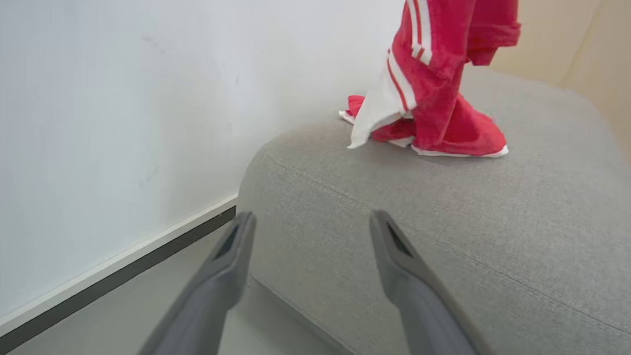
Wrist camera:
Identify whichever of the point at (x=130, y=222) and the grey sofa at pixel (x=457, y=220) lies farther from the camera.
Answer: point at (x=130, y=222)
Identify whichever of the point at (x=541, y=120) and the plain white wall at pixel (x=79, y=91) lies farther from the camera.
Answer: point at (x=541, y=120)
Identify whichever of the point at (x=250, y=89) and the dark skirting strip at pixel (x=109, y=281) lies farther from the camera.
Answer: point at (x=250, y=89)
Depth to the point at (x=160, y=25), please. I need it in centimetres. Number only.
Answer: 46
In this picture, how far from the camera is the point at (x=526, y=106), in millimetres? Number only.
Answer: 570
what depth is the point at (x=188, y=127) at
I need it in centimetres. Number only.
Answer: 56
